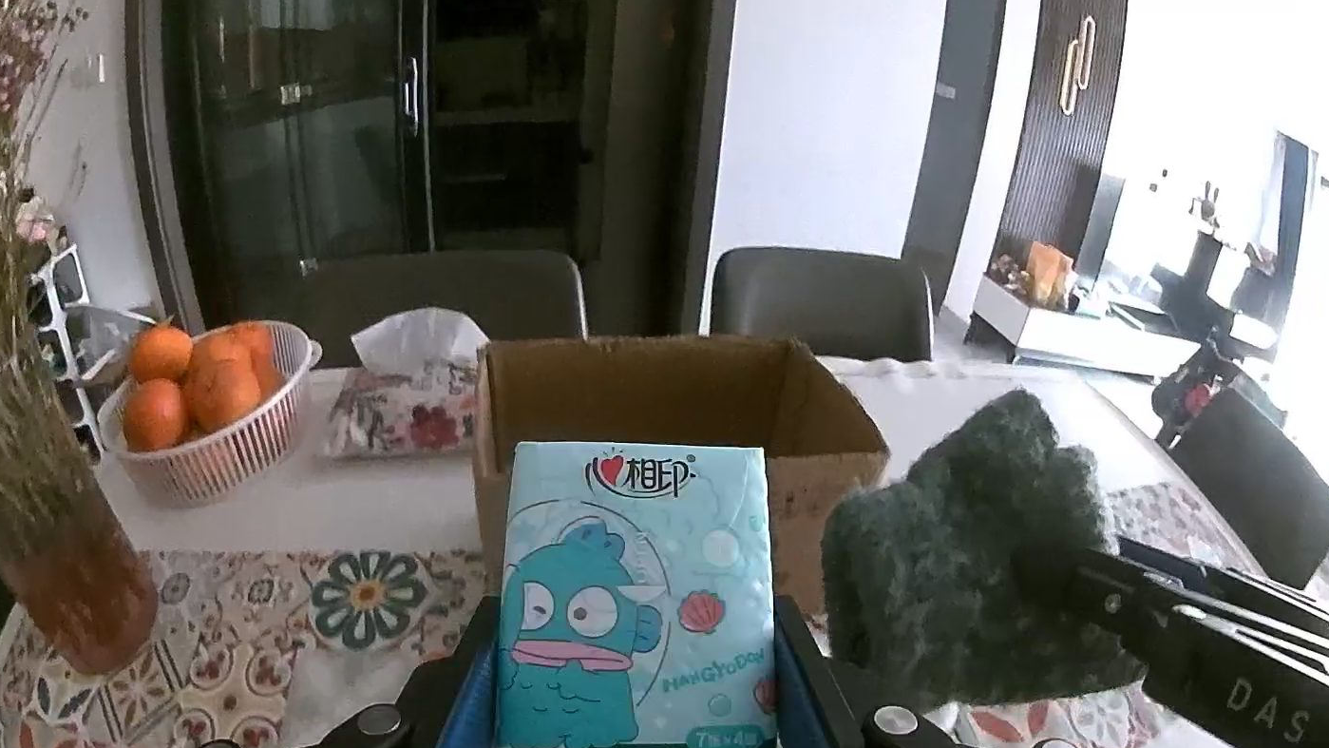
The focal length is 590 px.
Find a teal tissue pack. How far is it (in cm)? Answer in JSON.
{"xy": [634, 667], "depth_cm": 9.7}
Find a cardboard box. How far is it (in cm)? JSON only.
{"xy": [708, 393], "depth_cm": 43.6}
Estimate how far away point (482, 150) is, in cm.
142.7
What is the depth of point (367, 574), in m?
0.41
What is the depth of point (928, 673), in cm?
12.5
